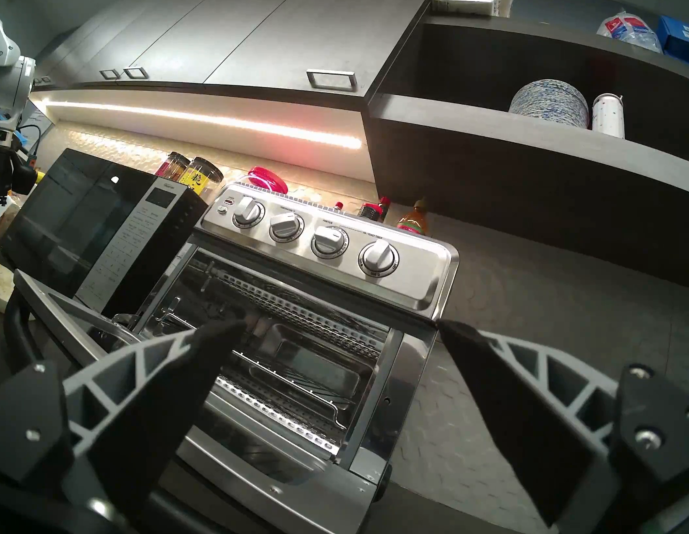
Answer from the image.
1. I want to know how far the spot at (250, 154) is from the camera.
Depth: 41 inches.
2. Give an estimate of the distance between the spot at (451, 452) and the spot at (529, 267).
It's about 17 inches.
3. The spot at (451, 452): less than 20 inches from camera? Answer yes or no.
No.
